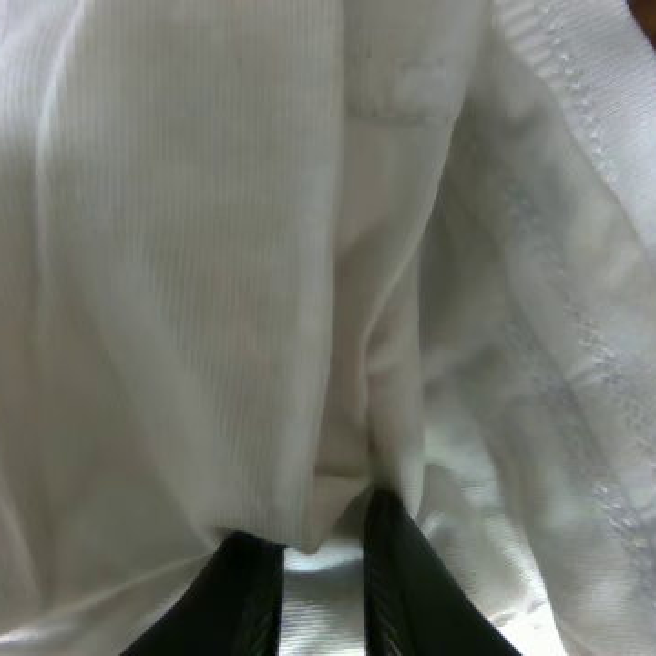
fingertip-to-white cloth at pixel (210, 261) lateral offset: 1.5 cm left
Fingers up or down in cam image for the white cloth at pixel (210, 261): up
lens-to-white cloth at pixel (210, 261) distance: 7.8 cm
